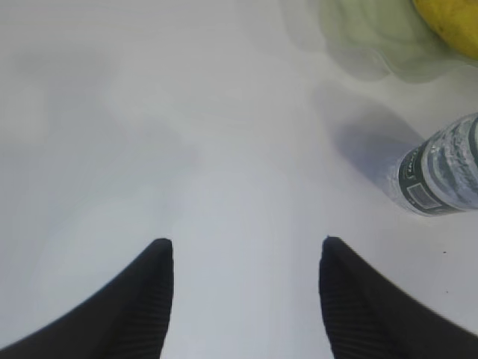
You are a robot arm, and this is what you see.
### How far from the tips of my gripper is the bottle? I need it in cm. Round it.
18

